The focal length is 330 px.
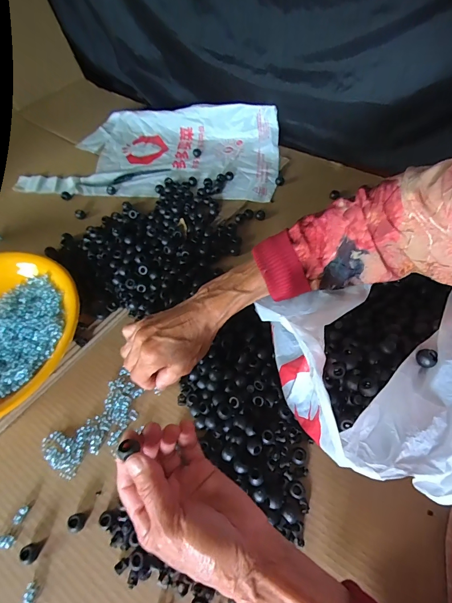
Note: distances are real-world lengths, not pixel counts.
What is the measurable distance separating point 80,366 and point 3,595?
0.209 meters

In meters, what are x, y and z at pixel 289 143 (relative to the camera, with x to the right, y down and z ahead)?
(0.123, -0.308, 0.642)

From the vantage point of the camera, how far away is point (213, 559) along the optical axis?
0.686ft

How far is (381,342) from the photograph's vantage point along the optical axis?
1.002ft

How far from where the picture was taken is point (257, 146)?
0.630 metres

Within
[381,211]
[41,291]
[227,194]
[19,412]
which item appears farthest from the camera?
[227,194]

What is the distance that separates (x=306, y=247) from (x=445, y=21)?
0.379 metres

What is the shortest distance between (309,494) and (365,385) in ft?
0.396

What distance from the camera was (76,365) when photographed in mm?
400

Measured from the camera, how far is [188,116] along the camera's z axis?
2.127 feet

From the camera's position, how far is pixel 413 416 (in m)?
0.244

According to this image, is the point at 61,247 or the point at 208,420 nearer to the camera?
the point at 208,420

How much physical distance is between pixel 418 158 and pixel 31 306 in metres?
0.608

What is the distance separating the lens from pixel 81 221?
54.2cm

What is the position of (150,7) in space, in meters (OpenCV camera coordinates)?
(-0.138, -0.537, 0.603)

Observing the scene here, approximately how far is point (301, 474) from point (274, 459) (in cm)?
2.8

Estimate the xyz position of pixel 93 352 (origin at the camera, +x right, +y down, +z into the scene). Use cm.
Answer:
(-16.4, 6.3, 40.9)

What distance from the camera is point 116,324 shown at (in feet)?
1.413

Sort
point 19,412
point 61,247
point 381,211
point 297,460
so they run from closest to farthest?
point 381,211 → point 297,460 → point 19,412 → point 61,247

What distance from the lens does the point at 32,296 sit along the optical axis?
43.2 cm

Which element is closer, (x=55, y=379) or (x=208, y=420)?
(x=208, y=420)

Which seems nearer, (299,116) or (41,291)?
(41,291)

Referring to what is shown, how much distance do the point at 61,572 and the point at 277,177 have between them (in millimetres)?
590
